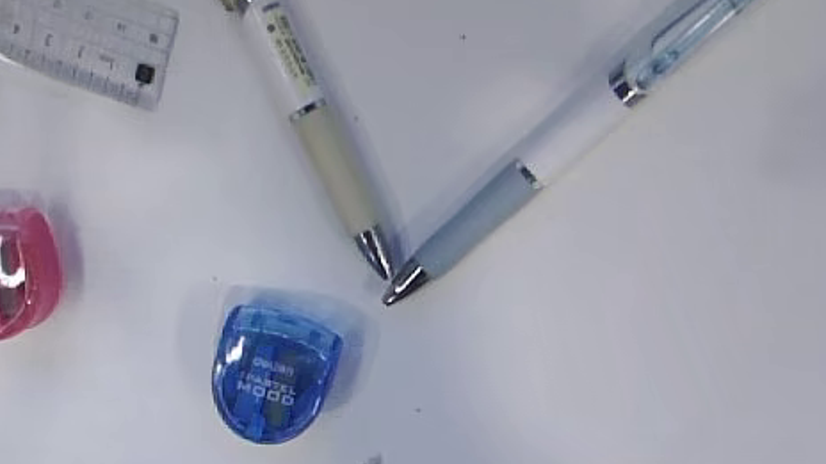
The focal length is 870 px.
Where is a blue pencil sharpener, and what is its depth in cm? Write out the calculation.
Pixel: (278, 358)
Opposite edges: (249, 440), (291, 313)
Apparent size = √((291 - 249)² + (440 - 313)²) = 134 px
True size ≈ 4.1 cm
Distance from the camera = focal length × true size / apparent size = 870 × 4.1 / 134 = 26.6 cm
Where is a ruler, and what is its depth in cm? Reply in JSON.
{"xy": [40, 16], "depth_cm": 26.5}
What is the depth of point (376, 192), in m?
0.264
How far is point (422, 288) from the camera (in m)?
0.269
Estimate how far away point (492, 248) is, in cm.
26.2
